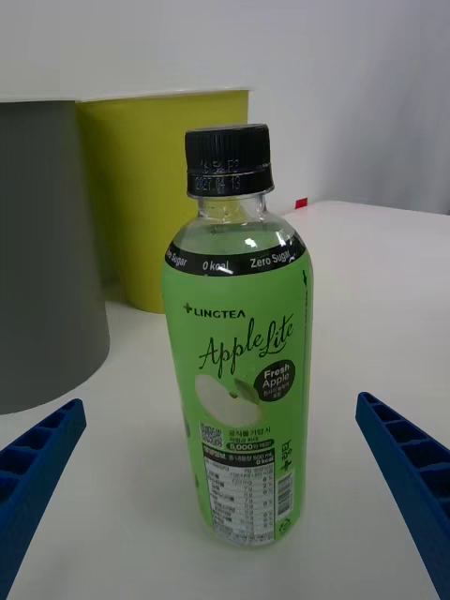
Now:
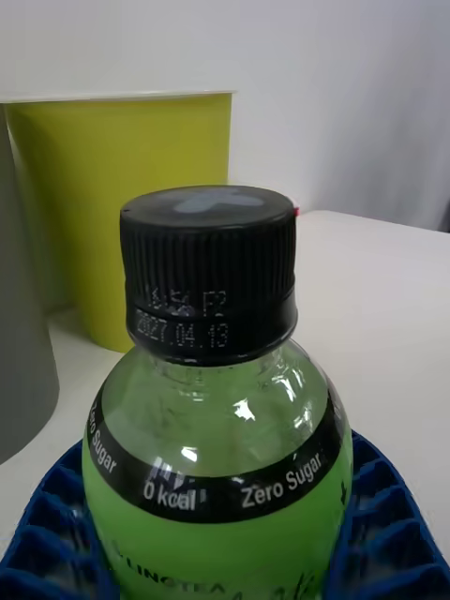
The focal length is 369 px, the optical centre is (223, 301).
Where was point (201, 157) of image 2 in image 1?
hidden
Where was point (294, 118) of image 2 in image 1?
[300, 115]
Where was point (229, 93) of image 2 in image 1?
[246, 90]
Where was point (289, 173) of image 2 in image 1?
[296, 166]
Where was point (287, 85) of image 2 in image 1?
[293, 85]
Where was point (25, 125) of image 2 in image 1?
[87, 119]
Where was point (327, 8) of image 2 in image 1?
[328, 15]
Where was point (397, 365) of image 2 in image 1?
[394, 315]
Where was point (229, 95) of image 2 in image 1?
[246, 91]
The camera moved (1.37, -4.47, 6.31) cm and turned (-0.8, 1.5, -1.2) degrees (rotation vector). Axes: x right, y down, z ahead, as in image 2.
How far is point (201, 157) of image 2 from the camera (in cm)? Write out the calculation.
Same point in image 1: hidden, so can't triangulate
Estimated depth ≈ 29.2 cm
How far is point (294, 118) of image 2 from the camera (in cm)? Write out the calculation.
Same point in image 1: (300, 115)
Lens distortion: small
Without the rotation = (300, 115) rotated by (0.8, -1.5, 1.2) degrees = (294, 111)
Disparity in y = 111 − 118 = -7 px, too small to triangulate
Estimated depth ≈ 63.7 cm
